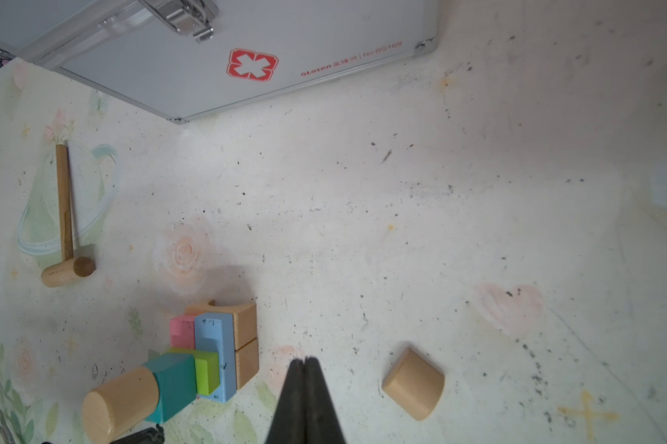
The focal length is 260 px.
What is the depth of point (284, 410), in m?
0.070
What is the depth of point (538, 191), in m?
0.164
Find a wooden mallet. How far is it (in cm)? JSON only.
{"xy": [62, 273], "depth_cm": 32.8}
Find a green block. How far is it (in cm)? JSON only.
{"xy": [205, 358], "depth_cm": 19.8}
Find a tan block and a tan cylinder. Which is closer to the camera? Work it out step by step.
Tan block: pixel (414, 382), depth ≈ 17.7 cm
Tan cylinder: pixel (121, 402), depth ≈ 15.0 cm
Compare the depths: 15.0 < 17.7
Answer: tan cylinder
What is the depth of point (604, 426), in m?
0.151
